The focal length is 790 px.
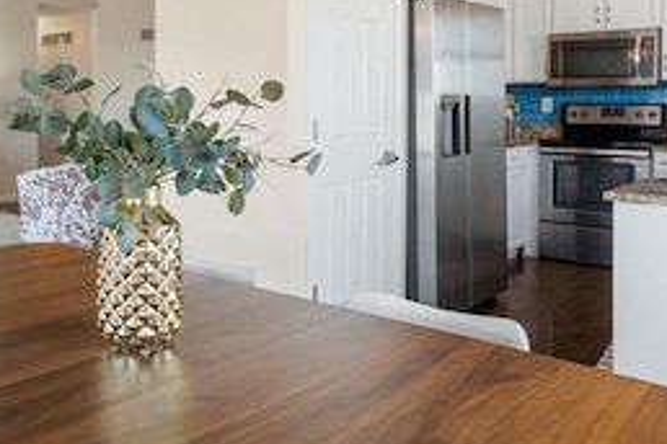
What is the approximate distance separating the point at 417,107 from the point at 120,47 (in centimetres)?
600

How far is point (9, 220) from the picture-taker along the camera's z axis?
7.33m

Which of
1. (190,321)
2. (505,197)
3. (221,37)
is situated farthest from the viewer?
(505,197)

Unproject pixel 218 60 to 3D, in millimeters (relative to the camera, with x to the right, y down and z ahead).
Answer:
(-526, -734, 3507)

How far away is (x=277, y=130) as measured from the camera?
3354 mm

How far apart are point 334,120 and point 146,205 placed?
228cm

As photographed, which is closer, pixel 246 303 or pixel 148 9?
pixel 246 303

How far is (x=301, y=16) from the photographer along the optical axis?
3.35 meters

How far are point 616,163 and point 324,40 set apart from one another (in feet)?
9.85

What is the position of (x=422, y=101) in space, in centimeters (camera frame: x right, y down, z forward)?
(45, -64, 424)

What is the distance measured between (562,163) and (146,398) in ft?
17.0

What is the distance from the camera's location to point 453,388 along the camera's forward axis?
4.29 ft

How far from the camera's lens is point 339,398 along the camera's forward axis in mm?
1241

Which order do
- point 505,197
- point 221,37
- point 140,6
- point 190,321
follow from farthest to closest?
point 140,6
point 505,197
point 221,37
point 190,321

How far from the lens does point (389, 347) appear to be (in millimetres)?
1495

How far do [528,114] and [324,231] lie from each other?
3.61 meters

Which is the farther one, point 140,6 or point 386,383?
point 140,6

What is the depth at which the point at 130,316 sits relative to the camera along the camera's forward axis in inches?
55.7

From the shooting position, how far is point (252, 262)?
140 inches

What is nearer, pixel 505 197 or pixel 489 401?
pixel 489 401

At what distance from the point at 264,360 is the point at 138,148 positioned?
432 mm

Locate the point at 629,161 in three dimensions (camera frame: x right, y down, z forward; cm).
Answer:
(198, -44, 572)

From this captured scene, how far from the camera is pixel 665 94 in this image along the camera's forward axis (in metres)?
6.19
